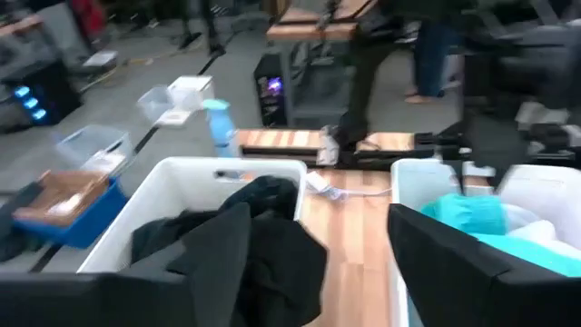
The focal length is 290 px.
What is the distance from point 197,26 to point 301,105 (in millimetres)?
3402

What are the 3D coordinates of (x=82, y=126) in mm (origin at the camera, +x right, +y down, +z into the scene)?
(-2098, -397, 2894)

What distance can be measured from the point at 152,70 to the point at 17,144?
1.730m

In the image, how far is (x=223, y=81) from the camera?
3.420m

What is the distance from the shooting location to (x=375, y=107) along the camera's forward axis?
9.128 ft

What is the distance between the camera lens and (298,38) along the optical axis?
196.5 centimetres

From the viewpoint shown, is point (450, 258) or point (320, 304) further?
point (320, 304)

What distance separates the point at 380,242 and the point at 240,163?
359mm

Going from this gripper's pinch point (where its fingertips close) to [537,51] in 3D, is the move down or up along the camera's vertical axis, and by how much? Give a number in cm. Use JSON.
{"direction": "up", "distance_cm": 13.5}

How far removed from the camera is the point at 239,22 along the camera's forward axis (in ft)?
15.888

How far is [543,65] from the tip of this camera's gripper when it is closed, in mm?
317

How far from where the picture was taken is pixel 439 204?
511 millimetres

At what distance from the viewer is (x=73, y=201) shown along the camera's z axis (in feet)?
5.731

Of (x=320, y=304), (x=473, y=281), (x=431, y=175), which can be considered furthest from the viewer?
(x=431, y=175)

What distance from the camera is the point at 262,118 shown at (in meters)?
2.584

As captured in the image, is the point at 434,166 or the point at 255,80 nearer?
the point at 434,166

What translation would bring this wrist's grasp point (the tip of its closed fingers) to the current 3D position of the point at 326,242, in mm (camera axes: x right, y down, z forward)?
(66, 155, 563)

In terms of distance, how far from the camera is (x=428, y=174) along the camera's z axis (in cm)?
53.6

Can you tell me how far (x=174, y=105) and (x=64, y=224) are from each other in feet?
5.119

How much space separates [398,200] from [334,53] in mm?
2910

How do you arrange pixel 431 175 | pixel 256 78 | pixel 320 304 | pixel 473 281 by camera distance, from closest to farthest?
1. pixel 473 281
2. pixel 320 304
3. pixel 431 175
4. pixel 256 78

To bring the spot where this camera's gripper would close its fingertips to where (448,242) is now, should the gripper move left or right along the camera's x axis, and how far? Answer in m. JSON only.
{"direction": "right", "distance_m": 0.029}

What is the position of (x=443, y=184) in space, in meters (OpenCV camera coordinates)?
(0.280, 0.034, 0.544)

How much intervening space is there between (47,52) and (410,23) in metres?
3.980

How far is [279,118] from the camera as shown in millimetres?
2509

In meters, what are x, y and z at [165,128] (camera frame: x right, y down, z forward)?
(-1.186, -0.355, 2.728)

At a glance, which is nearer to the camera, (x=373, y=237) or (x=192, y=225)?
(x=192, y=225)
